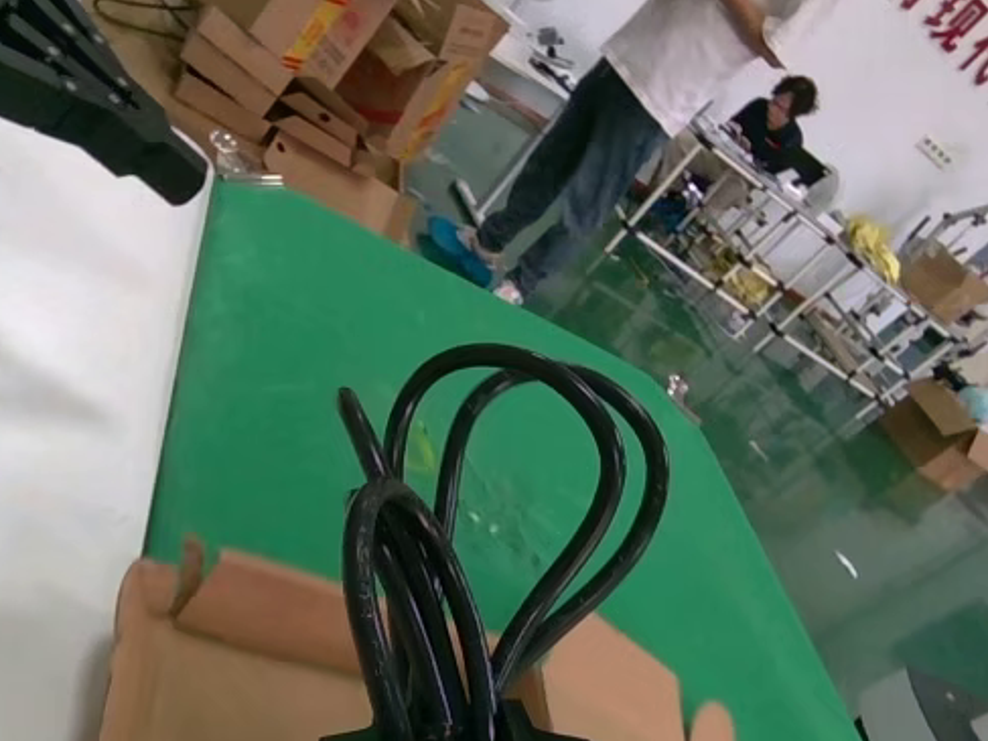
the box seen at (930, 425) measured width	0.40 metres
